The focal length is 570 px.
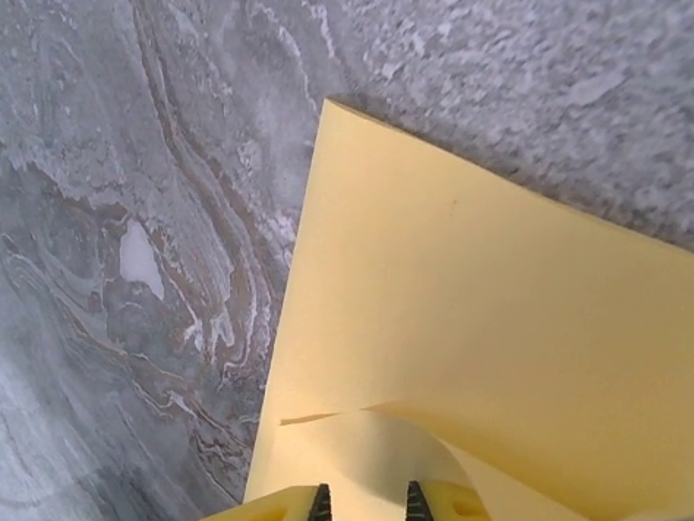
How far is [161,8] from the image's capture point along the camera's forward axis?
0.393 ft

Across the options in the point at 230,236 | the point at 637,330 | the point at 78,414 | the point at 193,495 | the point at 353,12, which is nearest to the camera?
the point at 637,330

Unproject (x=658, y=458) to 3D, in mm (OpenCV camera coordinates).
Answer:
(37, 23, 64)

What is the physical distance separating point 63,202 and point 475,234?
0.137 meters

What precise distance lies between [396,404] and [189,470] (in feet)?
0.263

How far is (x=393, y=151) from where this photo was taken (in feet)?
0.279

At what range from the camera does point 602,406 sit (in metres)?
0.068

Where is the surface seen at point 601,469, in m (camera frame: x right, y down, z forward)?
(0.032, 0.026, 0.069)

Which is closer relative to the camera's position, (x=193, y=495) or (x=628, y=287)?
(x=628, y=287)

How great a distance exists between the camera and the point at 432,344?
85 mm

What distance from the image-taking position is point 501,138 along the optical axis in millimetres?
73

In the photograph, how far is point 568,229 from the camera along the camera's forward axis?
2.70 inches

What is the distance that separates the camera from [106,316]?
6.49 inches

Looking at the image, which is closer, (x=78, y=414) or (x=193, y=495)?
(x=193, y=495)

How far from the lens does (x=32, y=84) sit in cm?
17.0

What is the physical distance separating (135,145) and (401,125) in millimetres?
78
